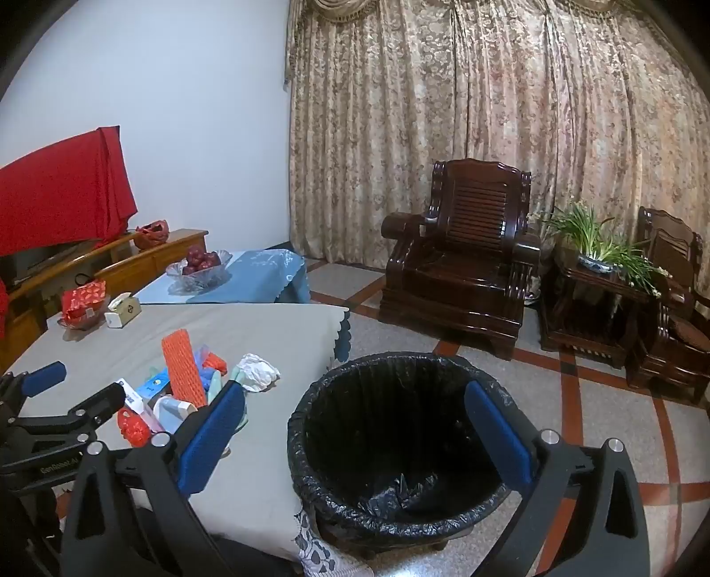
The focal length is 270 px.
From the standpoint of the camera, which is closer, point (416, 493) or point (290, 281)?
point (416, 493)

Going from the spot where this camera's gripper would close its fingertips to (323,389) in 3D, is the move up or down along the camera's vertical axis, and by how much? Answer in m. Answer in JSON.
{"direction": "down", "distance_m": 0.102}

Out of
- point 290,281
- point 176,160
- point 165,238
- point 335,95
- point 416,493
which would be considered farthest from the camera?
point 335,95

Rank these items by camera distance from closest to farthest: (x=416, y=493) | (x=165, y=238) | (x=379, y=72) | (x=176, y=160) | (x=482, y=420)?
(x=482, y=420) < (x=416, y=493) < (x=165, y=238) < (x=176, y=160) < (x=379, y=72)

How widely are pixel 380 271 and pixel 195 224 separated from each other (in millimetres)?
1650

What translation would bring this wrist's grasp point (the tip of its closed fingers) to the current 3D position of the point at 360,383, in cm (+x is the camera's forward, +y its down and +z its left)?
(33.9, 10.5, -0.9)

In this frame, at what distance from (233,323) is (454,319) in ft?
3.499

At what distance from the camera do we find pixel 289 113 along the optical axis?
2302 millimetres

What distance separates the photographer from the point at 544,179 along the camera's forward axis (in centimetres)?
141.7

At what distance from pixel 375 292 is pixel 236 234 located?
1343mm

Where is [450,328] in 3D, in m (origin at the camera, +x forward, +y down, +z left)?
(1.533, 0.151, -0.557)

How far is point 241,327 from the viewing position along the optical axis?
0.645 m

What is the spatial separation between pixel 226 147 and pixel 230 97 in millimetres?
488

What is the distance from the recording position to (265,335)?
613 millimetres

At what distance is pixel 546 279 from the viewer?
5.180ft

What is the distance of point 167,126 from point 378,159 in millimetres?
1748

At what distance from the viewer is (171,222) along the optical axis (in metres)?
1.646

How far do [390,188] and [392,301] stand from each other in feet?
3.725

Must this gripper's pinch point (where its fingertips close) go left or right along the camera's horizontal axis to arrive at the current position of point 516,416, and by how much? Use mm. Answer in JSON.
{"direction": "right", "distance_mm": 57}

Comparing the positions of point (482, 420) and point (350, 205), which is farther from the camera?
point (350, 205)

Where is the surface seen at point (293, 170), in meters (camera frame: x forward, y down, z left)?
(2.529, -1.366, 0.631)

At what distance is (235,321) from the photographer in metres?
0.670

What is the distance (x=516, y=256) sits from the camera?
1.074 meters

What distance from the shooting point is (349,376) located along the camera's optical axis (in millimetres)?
455

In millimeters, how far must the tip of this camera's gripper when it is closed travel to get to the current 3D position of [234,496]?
299

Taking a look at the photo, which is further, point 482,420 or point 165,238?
point 165,238

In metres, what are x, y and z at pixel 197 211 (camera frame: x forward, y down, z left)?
(1.823, -0.727, 1.257)
